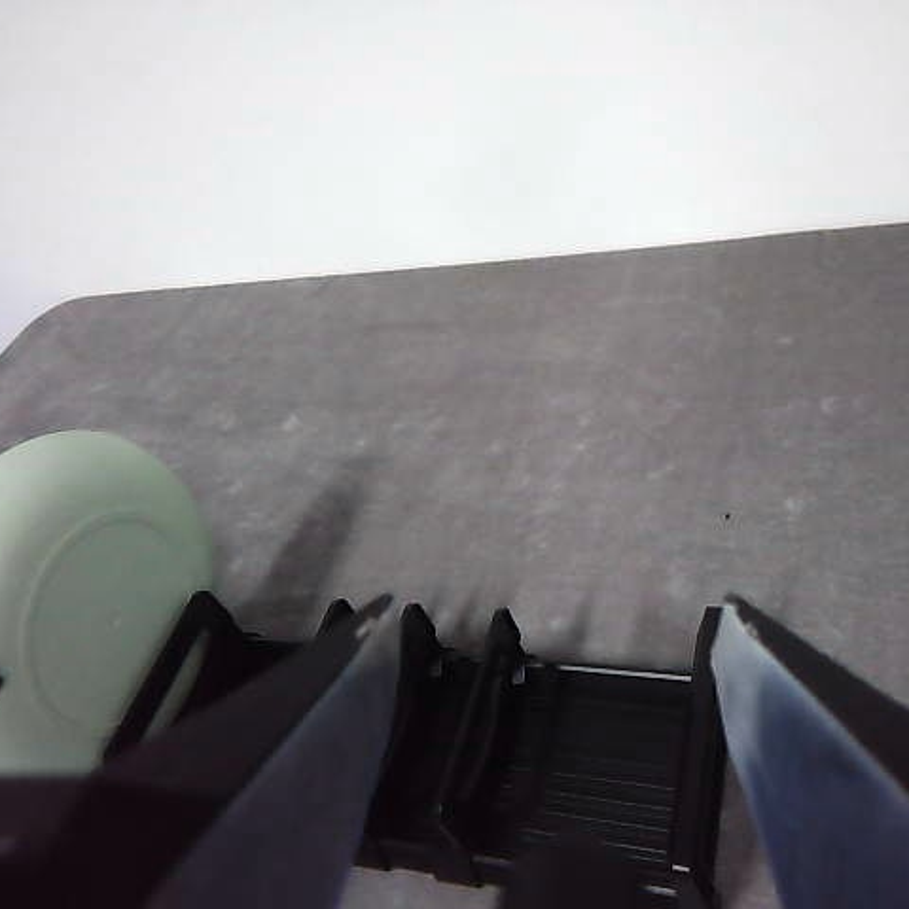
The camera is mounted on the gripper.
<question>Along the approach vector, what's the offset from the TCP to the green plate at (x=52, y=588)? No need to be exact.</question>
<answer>Roughly 22 centimeters.</answer>
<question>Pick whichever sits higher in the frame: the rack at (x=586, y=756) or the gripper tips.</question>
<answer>The gripper tips are higher in the frame.</answer>
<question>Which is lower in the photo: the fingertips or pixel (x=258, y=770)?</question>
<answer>Pixel (x=258, y=770) is lower in the photo.</answer>
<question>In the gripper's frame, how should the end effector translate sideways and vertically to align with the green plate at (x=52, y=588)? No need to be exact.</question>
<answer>The gripper should go 23 centimeters left and 12 centimeters down.</answer>
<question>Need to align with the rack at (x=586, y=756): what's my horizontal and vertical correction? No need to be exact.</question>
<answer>Right 1 centimeter, down 23 centimeters.</answer>
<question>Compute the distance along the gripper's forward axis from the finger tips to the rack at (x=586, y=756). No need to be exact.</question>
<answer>Roughly 24 centimeters.</answer>
